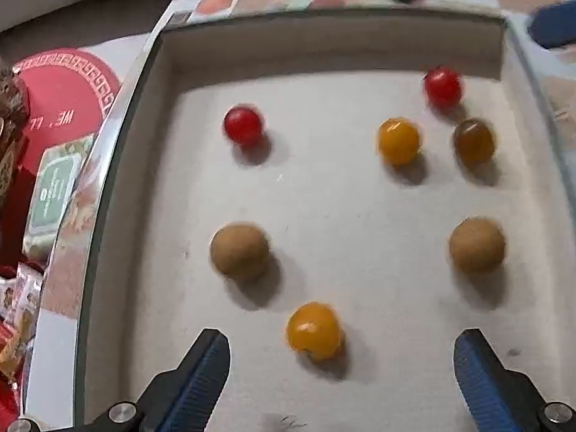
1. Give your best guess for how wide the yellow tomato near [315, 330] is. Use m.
Around 0.022 m across.
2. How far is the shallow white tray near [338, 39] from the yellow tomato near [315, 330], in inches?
Around 6.4 in, point to point.
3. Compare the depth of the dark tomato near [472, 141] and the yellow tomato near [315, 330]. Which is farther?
The dark tomato is more distant.
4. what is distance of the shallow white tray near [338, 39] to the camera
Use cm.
Roughly 20.7 cm from the viewpoint.
